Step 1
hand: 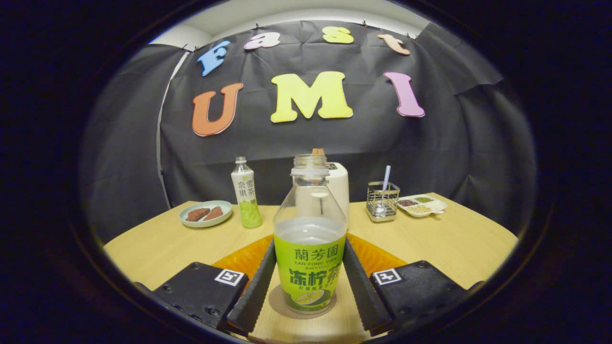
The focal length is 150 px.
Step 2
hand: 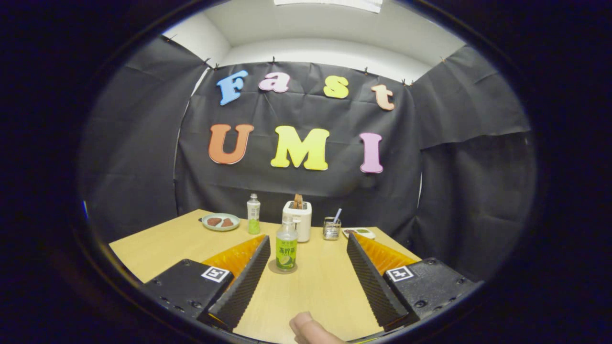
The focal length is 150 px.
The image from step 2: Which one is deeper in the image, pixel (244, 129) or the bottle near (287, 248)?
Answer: Pixel (244, 129)
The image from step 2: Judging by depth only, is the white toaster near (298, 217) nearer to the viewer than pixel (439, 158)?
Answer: Yes
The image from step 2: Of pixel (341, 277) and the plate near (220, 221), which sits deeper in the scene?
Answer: The plate near (220, 221)
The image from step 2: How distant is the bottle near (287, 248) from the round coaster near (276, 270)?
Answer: Roughly 9.3 cm
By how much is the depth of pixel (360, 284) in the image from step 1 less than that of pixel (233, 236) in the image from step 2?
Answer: 47.0 cm
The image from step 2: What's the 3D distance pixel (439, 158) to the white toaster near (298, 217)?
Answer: Roughly 96.5 cm
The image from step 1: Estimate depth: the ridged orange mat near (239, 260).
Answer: Roughly 8.6 cm
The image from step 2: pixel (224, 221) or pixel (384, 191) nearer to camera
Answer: Pixel (224, 221)
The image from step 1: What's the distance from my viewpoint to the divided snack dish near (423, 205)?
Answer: Roughly 38.2 cm
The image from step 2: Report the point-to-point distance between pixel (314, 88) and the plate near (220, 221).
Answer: Roughly 114.4 cm
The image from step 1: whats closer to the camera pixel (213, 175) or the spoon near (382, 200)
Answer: The spoon near (382, 200)
